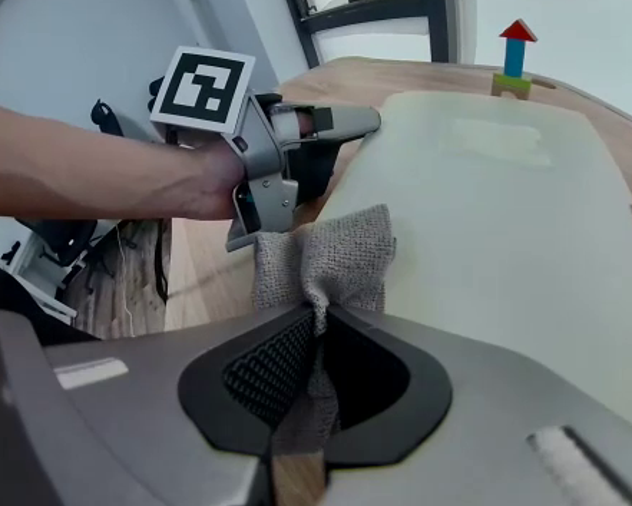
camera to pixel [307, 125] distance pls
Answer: 146 mm
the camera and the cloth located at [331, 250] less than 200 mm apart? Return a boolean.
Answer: true
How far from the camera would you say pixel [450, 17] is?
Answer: 366 mm
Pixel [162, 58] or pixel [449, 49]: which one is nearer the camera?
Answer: pixel [449, 49]
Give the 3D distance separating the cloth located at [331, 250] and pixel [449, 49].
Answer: 887 mm
